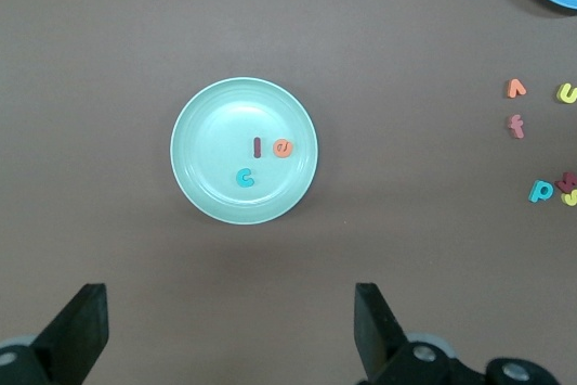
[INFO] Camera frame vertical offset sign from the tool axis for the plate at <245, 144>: Up
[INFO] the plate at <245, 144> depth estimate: 57.7 centimeters
